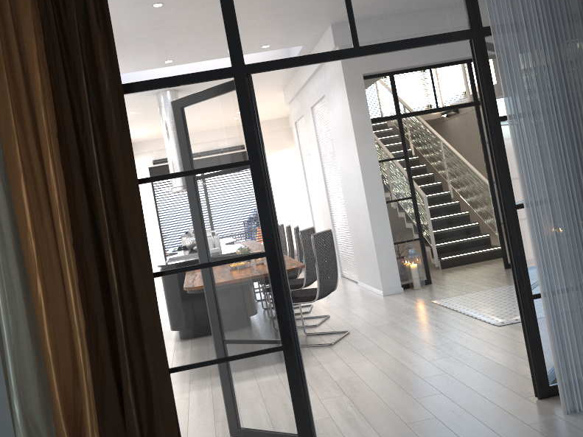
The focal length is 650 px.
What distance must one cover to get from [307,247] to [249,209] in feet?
11.4

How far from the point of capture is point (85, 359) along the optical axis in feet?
10.4

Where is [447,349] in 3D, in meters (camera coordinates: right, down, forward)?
(1.21, 1.02, 5.19)

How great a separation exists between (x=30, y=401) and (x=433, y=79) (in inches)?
258

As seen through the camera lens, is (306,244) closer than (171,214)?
No

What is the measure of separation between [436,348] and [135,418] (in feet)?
9.35

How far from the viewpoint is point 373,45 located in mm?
3674

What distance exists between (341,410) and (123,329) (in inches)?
66.9

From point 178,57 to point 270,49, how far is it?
1.67ft

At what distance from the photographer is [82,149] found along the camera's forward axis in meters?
3.18

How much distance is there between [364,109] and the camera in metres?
7.97

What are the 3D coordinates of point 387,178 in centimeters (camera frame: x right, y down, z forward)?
(119, -50, 821)

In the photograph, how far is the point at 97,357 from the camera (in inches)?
125

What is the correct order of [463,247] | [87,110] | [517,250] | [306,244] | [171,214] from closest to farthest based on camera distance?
1. [87,110]
2. [171,214]
3. [517,250]
4. [306,244]
5. [463,247]

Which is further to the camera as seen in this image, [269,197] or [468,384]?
[468,384]

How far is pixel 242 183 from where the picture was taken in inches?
141

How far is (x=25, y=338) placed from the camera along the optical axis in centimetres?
314

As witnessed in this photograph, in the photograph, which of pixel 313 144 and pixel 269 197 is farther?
pixel 313 144

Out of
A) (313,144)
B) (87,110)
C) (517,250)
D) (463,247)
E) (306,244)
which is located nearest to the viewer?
(87,110)

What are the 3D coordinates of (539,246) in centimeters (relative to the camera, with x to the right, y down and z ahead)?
(132, 15, 356)

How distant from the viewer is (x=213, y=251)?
3.57 m

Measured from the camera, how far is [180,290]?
3543 millimetres

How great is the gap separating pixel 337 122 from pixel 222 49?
5.23 meters
